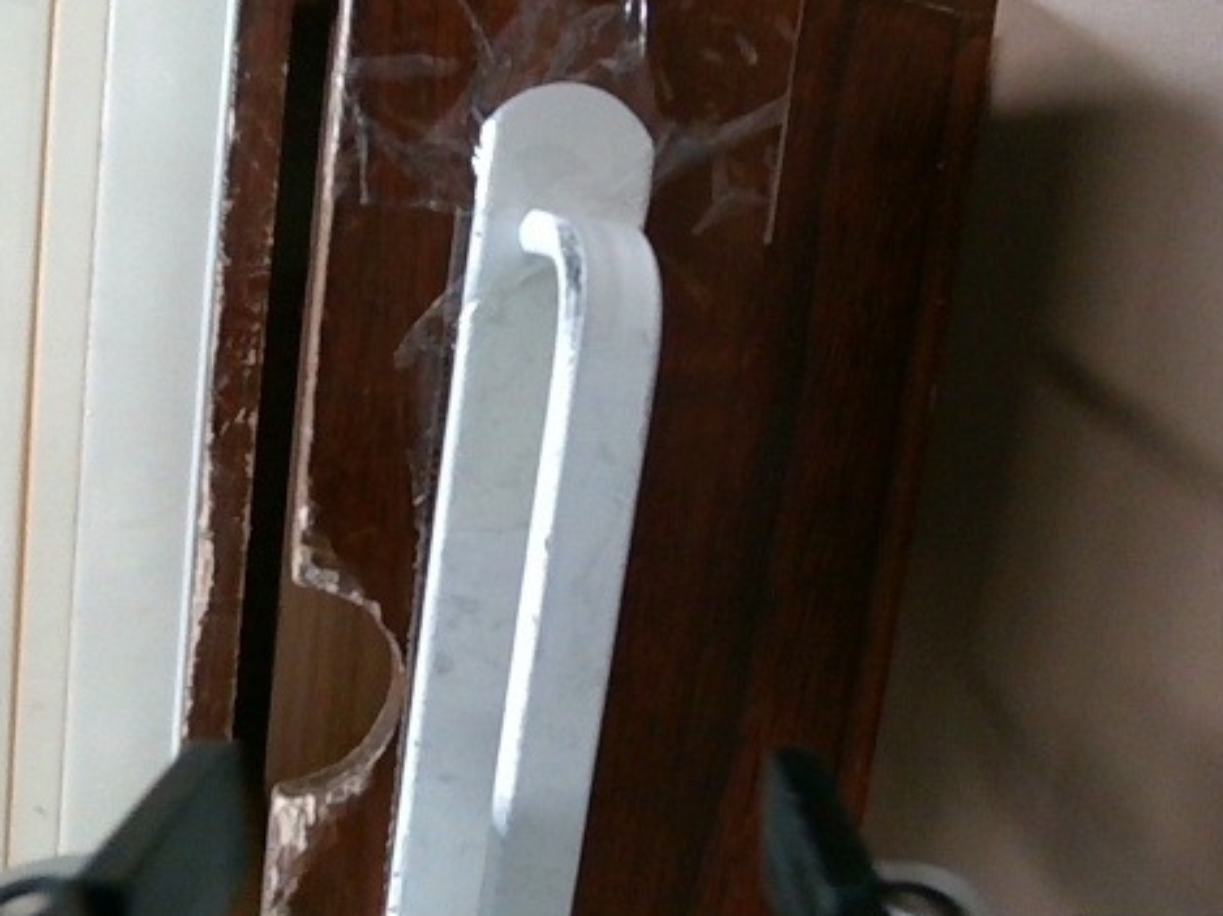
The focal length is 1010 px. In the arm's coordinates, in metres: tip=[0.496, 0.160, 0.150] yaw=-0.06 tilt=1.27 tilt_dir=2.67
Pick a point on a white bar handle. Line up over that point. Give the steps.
White bar handle: pixel (538, 486)
Where the gripper would land: (490, 720)
Gap right in the image ≈ 0.030 m
Gap up in the image ≈ 0.034 m
Image right, in the arm's axes = (cos(yaw), sin(yaw)) = (cos(-0.06), sin(-0.06)) = (0.998, -0.060)
Image up, in the arm's axes = (-sin(yaw), cos(yaw)) = (0.060, 0.998)
Move = gap right * image right + gap up * image up = 0.030 * (0.998, -0.060) + 0.034 * (0.060, 0.998) = (0.032, 0.032) m
New position = tip + move = (0.496, 0.160) + (0.032, 0.032) = (0.528, 0.192) m
Distance to move = sqrt(0.032^2 + 0.032^2) = 0.045 m
Lined up to begin with (within 0.02 m)? 0.045 >= 0.02, so no
